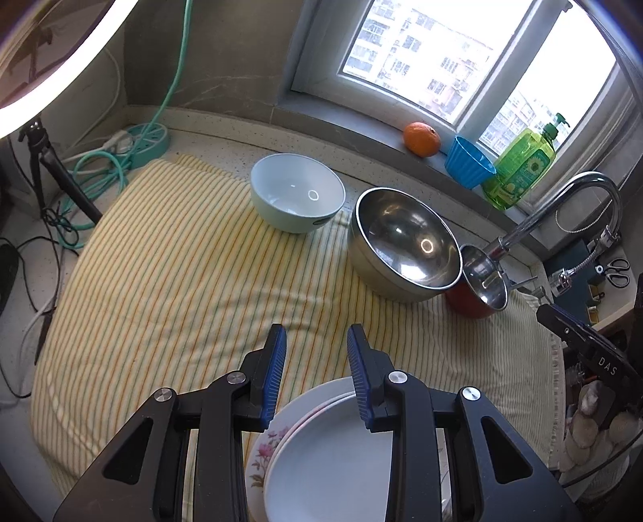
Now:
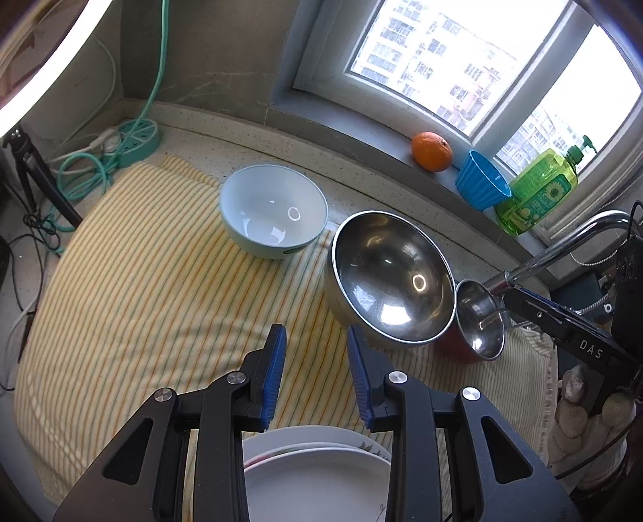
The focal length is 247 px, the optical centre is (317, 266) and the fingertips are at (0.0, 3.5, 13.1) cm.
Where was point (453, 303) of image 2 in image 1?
[459, 260]
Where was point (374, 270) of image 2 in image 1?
[387, 239]
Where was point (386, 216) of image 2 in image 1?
[394, 192]
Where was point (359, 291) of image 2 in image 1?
[379, 252]
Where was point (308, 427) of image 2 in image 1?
[346, 379]
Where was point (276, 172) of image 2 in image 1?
[295, 160]
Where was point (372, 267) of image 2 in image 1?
[385, 236]
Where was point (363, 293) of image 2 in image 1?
[383, 254]
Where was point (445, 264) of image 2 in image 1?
[447, 230]
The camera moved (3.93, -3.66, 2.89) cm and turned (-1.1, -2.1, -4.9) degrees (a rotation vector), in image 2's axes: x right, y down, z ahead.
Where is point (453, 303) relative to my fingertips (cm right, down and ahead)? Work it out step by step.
Same point in image 1: (459, 260)
Lens distortion: too large to triangulate
Depth ≈ 22.6 cm
Right of the camera ≈ 14.1 cm
Down from the camera ≈ 3.9 cm
From the fingertips = (right, down, depth) − fingertips = (14.1, 3.9, 22.6) − (0.0, 3.5, 13.1) = (14.1, 0.4, 9.5) cm
Would closing now pinch that exact spot? no
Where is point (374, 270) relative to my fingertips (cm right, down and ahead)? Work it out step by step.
Same point in image 1: (387, 239)
Lens distortion: too large to triangulate
Depth ≈ 26.5 cm
Right of the camera ≈ 6.3 cm
Down from the camera ≈ 0.4 cm
From the fingertips = (right, down, depth) − fingertips = (6.3, 0.4, 26.5) − (0.0, 3.5, 13.1) = (6.3, -3.1, 13.4) cm
Would closing now pinch that exact spot? no
